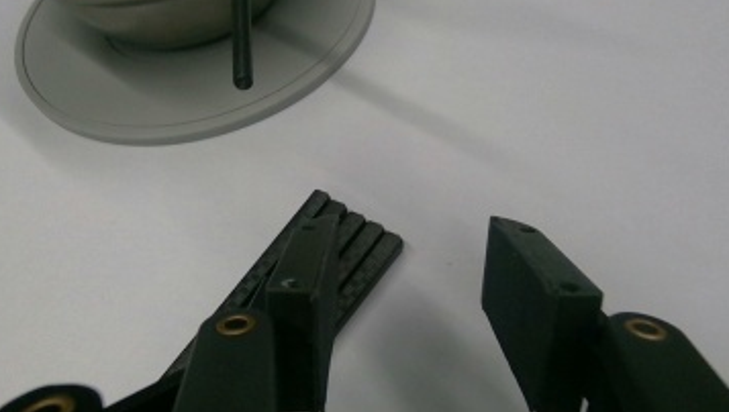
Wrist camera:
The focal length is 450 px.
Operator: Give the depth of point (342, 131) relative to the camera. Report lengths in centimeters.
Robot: 16.3 centimeters
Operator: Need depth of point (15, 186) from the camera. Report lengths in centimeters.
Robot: 16.2 centimeters
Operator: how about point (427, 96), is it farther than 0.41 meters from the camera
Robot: no
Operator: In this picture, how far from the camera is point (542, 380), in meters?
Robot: 0.070 meters
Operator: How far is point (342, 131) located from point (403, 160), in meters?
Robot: 0.026 meters
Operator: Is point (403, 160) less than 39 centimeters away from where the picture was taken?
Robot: yes
